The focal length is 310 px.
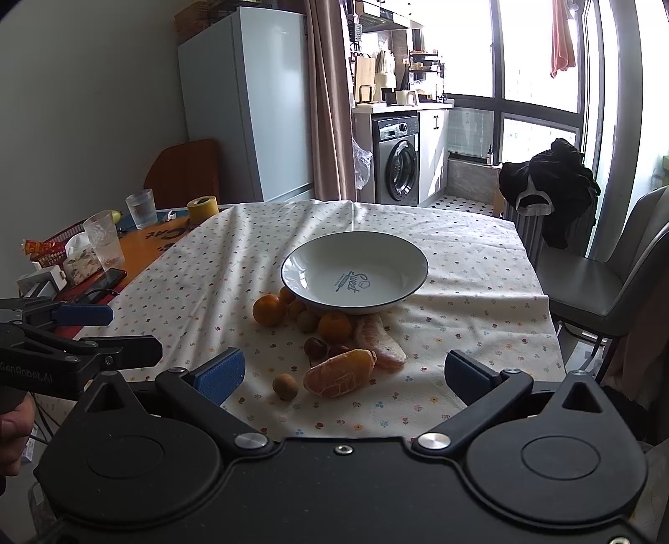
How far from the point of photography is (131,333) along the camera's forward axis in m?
0.388

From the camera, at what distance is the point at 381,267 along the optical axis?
0.482 m

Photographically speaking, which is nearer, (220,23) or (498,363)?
(498,363)

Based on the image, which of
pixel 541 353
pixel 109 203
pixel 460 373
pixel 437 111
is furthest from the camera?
pixel 437 111

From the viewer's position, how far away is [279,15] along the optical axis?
0.958m

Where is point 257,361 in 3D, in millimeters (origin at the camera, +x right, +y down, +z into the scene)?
(-99, 100, 345)

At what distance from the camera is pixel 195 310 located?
0.432m

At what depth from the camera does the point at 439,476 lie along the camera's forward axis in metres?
0.046

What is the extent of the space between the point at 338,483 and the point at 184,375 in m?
0.068

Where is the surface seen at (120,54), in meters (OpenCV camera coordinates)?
(-1.025, -1.020, 0.874)

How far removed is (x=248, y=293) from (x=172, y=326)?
128 millimetres

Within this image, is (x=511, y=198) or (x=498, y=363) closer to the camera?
(x=498, y=363)

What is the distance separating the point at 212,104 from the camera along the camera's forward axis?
1.146 metres

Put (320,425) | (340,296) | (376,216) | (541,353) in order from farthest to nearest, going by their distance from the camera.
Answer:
(376,216)
(340,296)
(541,353)
(320,425)

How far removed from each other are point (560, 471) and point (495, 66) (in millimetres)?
3070

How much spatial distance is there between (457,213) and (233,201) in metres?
1.038

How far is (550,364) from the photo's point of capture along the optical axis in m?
0.298

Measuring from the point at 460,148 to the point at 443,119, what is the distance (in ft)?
1.388

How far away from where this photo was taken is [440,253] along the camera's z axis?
523mm

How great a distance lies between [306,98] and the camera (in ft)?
4.159

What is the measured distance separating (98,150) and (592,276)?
2141 millimetres

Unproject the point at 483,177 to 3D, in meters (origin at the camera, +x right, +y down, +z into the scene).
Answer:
(1.298, -0.906, 2.570)
